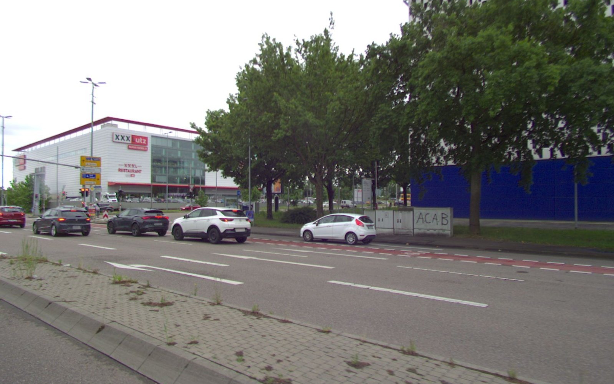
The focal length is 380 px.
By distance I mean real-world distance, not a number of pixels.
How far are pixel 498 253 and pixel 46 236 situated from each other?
21.4 meters

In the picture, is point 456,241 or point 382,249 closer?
point 382,249

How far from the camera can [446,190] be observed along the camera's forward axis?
118ft

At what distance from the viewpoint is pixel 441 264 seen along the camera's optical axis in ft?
37.4

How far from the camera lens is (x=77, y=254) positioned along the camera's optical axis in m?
11.7

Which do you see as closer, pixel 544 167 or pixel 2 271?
pixel 2 271

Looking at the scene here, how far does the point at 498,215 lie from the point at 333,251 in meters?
23.9

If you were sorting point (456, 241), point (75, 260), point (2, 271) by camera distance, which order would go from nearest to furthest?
1. point (2, 271)
2. point (75, 260)
3. point (456, 241)

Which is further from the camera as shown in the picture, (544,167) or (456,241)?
(544,167)

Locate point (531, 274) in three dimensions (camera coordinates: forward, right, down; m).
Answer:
(9.93, 5.51, 1.98)

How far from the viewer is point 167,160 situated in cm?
5834

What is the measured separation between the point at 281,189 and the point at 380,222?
33.9m

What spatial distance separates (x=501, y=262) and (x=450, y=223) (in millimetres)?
8940

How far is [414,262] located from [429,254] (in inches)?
128

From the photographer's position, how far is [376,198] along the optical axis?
4816cm

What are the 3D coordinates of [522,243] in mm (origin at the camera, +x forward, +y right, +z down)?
(19263, 10281, 2385)

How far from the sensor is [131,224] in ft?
65.6

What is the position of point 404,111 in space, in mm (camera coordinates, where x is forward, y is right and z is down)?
(20908, 5128, -4172)

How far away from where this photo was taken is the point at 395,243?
19.9 metres

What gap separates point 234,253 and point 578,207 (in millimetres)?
28685

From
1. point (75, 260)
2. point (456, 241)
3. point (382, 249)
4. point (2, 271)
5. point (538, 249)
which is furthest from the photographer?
point (456, 241)

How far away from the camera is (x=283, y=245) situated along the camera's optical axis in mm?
17464

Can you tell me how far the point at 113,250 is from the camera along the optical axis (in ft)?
43.2
